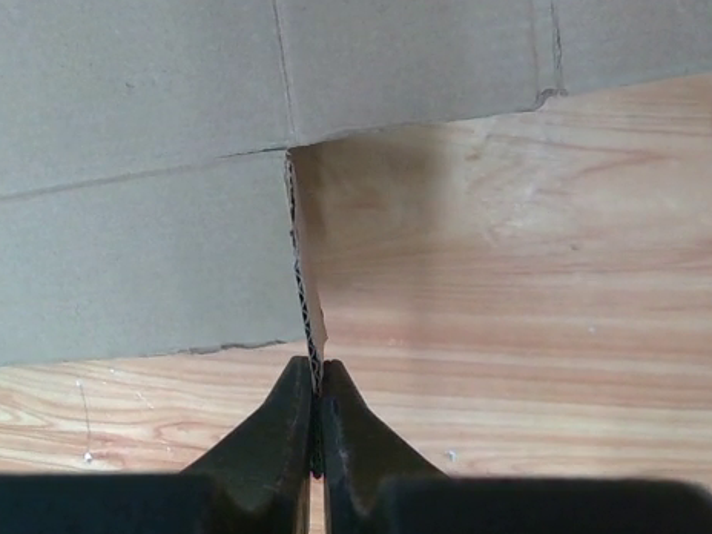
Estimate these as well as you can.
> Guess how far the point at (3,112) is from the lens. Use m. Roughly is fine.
Approximately 0.19m.
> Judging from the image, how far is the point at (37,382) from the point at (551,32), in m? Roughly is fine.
Approximately 0.22m.
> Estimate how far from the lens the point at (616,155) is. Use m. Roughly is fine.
Approximately 0.18m.
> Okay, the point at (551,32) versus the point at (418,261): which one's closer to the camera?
The point at (551,32).
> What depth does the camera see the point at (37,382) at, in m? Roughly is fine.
Approximately 0.23m.
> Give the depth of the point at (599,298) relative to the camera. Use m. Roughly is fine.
Approximately 0.19m.
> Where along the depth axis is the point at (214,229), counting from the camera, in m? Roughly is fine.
Approximately 0.19m.
